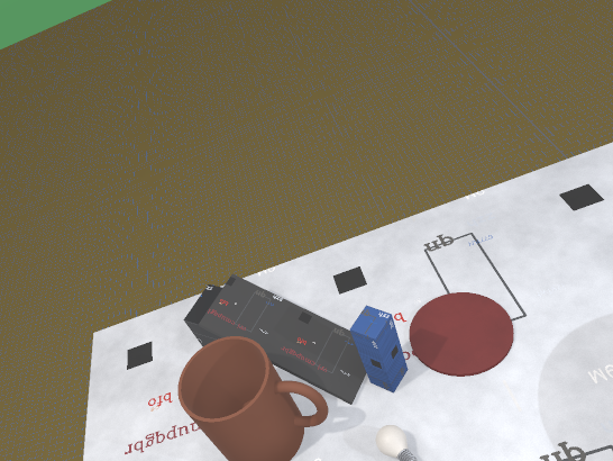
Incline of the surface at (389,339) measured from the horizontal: 90°
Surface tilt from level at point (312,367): 24°
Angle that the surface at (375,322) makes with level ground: 0°
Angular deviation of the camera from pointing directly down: 49°
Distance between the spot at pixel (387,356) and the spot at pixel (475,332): 4 inches
